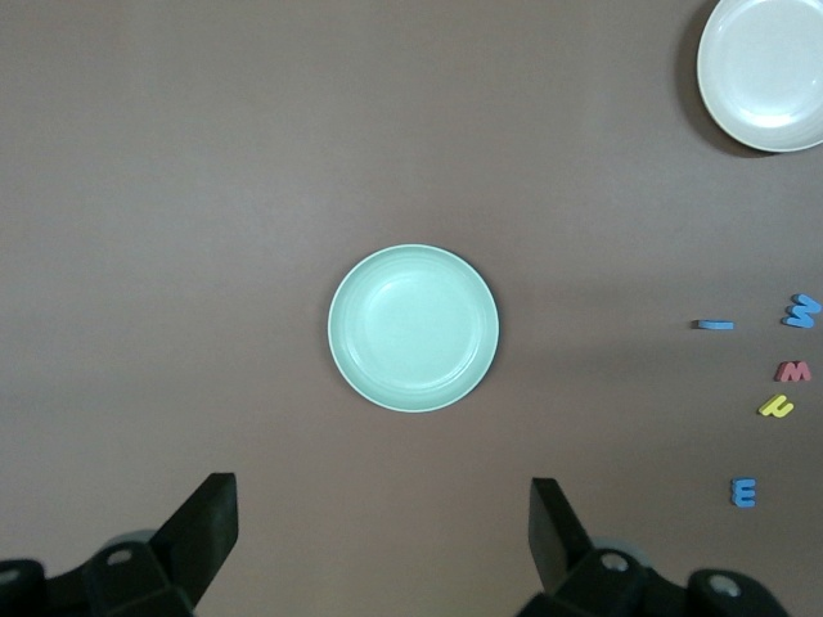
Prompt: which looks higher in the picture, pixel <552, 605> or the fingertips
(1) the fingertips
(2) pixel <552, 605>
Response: 1

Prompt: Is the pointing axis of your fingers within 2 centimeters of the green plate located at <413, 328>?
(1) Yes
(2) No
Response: 1

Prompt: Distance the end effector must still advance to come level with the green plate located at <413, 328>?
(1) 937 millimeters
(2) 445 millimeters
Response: 2

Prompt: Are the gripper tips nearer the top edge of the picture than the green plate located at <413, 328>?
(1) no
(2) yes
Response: 1

